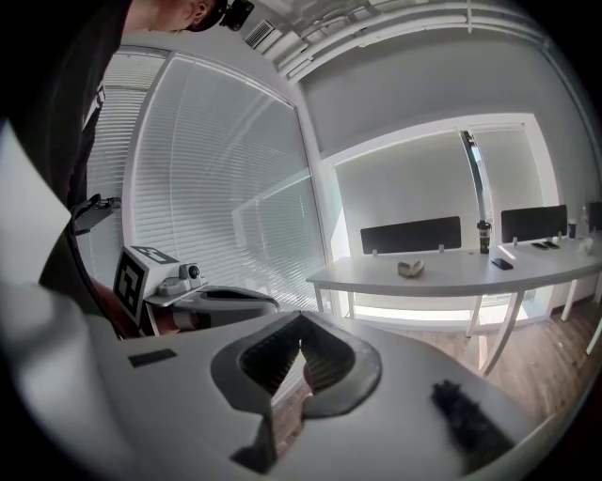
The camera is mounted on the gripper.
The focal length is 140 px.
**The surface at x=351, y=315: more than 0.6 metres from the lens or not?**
Yes

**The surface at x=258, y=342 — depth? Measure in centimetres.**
6.1 centimetres

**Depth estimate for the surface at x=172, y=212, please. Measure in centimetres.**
48.7 centimetres

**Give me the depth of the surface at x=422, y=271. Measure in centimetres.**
62.9 centimetres

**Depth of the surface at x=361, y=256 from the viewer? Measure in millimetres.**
1230 millimetres

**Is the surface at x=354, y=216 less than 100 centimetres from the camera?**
No

